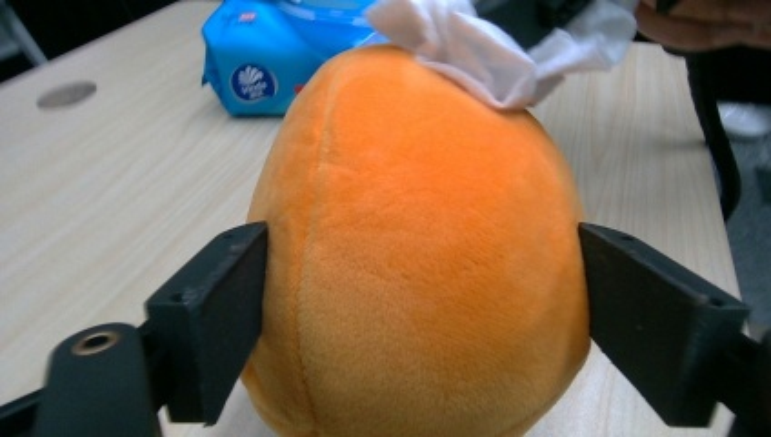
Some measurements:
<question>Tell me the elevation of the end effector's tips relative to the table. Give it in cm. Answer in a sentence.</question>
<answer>The tips are 8.0 cm up.</answer>
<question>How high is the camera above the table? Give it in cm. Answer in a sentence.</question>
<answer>It's 16.8 cm up.</answer>
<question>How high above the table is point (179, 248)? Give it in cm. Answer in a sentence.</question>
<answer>It's 0.0 cm up.</answer>
